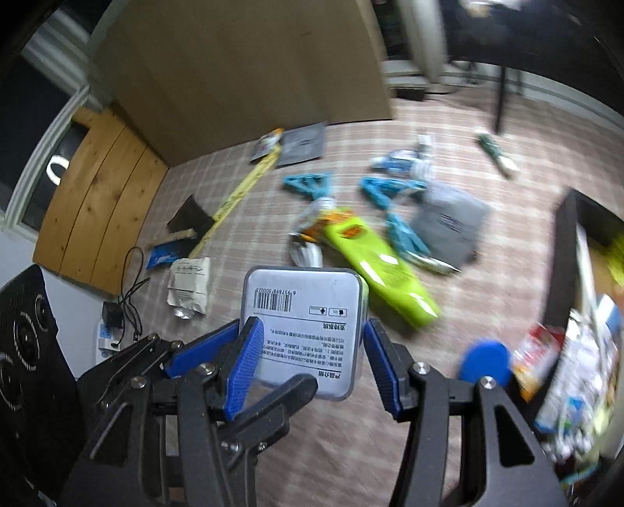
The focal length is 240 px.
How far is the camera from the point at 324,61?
0.222 meters

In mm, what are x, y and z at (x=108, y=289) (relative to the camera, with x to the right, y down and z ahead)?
(-474, 70, 407)

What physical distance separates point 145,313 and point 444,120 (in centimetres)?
60.5

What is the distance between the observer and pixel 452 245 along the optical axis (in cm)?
19.5

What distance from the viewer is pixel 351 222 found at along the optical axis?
0.784ft

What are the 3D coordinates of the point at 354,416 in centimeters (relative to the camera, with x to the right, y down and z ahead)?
(4.1, 15.0, 19.1)

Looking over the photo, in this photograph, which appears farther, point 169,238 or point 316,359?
point 169,238

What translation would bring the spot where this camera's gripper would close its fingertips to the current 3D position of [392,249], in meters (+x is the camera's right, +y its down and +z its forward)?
(0.077, -0.047, 0.093)

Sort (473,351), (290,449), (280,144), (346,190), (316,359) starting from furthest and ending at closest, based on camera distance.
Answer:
1. (280,144)
2. (346,190)
3. (290,449)
4. (473,351)
5. (316,359)

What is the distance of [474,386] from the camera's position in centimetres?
6.3

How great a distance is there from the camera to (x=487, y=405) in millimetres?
50

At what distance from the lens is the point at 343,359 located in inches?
3.90

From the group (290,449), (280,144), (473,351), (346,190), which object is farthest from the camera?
(280,144)

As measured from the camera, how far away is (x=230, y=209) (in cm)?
35.7

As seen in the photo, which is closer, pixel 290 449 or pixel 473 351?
pixel 473 351

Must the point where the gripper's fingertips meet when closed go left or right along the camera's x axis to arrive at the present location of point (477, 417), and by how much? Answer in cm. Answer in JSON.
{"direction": "right", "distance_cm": 5.2}

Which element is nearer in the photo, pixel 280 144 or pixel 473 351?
pixel 473 351

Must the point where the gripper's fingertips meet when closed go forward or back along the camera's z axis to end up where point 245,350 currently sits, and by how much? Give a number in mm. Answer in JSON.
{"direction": "back", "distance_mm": 42}

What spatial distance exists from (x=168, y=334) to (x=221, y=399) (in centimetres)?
34.5

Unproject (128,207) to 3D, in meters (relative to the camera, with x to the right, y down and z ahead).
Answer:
(-0.426, -0.123, 0.428)

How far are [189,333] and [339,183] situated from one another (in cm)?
29.8

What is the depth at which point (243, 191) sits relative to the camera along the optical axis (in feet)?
1.169

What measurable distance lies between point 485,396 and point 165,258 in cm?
45.9

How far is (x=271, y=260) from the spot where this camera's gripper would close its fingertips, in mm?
174

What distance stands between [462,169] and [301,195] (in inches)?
8.19

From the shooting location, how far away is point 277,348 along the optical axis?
109 millimetres

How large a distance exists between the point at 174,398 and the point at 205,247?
12.73 inches
